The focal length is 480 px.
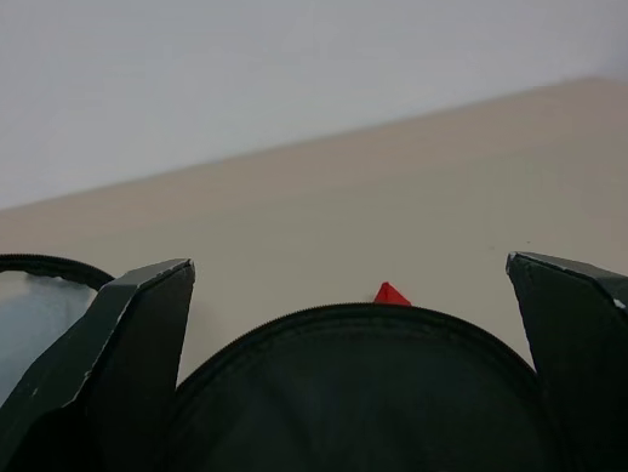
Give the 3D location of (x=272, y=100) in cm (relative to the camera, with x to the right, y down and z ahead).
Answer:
(-5.3, -17.3, 60.3)

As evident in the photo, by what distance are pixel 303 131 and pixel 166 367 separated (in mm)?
562

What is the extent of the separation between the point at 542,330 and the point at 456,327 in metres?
0.103

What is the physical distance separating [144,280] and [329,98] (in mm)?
562

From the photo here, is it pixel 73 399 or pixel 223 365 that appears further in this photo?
pixel 223 365

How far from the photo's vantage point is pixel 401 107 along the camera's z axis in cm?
61.7

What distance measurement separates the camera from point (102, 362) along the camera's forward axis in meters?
0.061

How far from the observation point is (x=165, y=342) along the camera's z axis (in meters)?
0.084

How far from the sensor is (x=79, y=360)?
61mm

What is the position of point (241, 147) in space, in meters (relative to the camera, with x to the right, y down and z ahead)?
(-0.095, -0.117, 0.628)

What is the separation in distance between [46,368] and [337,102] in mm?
584

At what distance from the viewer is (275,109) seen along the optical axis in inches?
23.99

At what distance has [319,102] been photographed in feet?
1.998

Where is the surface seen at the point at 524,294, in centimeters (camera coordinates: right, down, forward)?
(4.2, 1.2, 9.7)

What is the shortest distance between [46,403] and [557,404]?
8.1 cm

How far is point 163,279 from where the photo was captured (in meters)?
0.084

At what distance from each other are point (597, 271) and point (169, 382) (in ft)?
0.249

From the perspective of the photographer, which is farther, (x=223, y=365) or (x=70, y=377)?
(x=223, y=365)

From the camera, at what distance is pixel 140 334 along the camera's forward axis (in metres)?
0.072

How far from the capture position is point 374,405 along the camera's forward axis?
179mm
